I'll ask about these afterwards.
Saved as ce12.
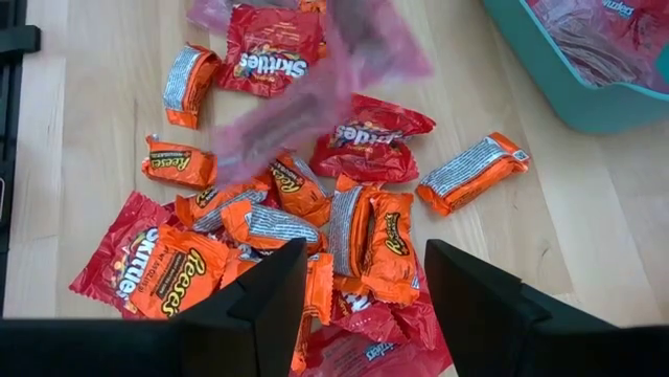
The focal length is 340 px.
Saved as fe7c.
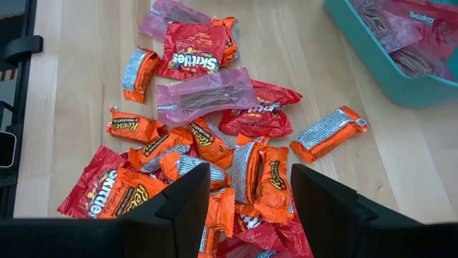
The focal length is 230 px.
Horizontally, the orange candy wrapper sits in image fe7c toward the right.
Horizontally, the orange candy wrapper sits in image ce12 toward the right.
